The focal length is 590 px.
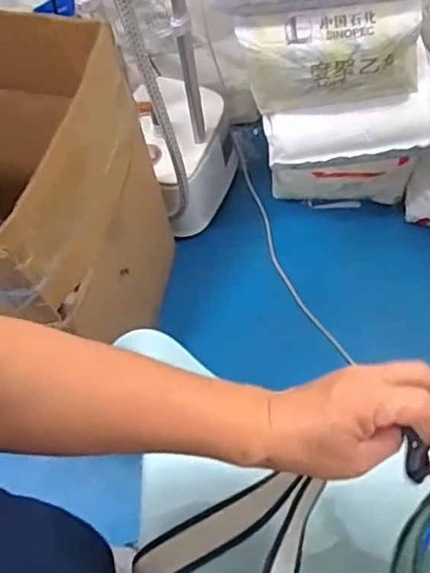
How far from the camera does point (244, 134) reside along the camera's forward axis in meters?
1.50

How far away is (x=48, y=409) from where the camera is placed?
1.192 feet

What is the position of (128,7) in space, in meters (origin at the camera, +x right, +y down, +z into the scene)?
(-0.140, -0.450, 0.917)

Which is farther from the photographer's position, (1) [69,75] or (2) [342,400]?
(1) [69,75]

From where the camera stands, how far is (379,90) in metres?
1.06

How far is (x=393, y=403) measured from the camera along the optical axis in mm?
353

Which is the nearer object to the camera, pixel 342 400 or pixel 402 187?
pixel 342 400

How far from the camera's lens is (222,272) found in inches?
52.72

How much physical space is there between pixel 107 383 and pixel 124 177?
2.026 feet

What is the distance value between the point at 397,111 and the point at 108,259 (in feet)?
2.06

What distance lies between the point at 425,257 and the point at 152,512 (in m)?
0.97

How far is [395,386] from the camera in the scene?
363mm

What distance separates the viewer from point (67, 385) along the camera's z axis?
0.36 m

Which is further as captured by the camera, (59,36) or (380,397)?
(59,36)

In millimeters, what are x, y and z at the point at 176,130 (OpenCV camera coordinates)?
(-82, -334, 1234)

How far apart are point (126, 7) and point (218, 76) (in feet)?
1.86

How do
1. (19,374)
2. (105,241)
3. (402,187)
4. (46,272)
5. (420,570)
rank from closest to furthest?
(19,374) → (420,570) → (46,272) → (105,241) → (402,187)

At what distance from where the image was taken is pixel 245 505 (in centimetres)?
45.4

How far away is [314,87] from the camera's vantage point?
1035 mm

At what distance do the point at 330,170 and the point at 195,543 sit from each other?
0.96 m

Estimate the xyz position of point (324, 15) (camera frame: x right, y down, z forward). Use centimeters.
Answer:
(18.4, -45.7, 93.1)

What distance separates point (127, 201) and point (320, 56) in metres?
0.42

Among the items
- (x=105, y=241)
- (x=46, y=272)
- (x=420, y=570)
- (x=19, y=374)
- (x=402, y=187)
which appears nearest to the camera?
(x=19, y=374)
